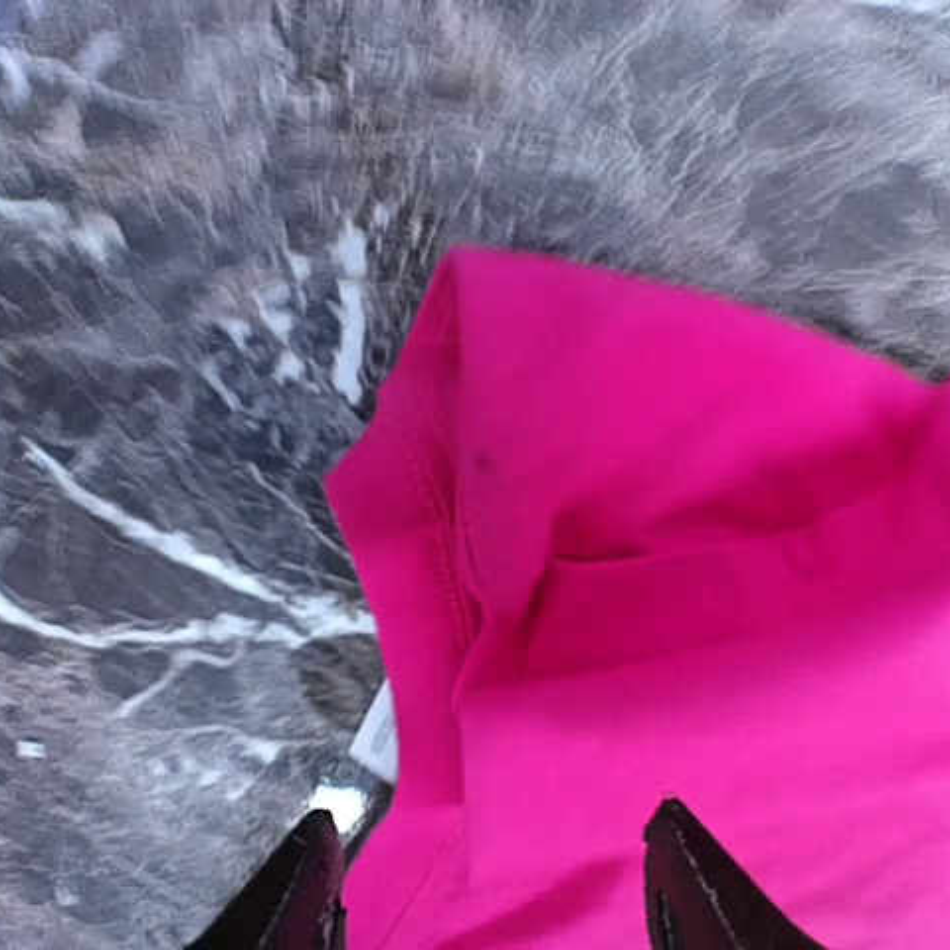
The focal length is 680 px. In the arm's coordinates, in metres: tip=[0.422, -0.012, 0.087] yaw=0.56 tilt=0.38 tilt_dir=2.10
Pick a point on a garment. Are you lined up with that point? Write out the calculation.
Garment: pixel (687, 553)
Spot straight below the gripper: (491, 727)
Gap right in the picture ≈ 0.044 m
Gap up in the picture ≈ 0.035 m
Picture right, in the arm's axes = (cos(yaw), sin(yaw)) = (cos(0.56), sin(0.56)) = (0.847, 0.531)
Picture up, in the arm's axes = (-sin(yaw), cos(yaw)) = (-0.531, 0.847)
Move = gap right * picture right + gap up * picture up = 0.044 * (0.847, 0.531) + 0.035 * (-0.531, 0.847) = (0.019, 0.053) m
Goal = tip + move = (0.422, -0.012) + (0.019, 0.053) = (0.441, 0.041) m
Length of the move = sqrt(0.019^2 + 0.053^2) = 0.056 m
Lined up (within 0.02 m)? 0.056 >= 0.02, so no
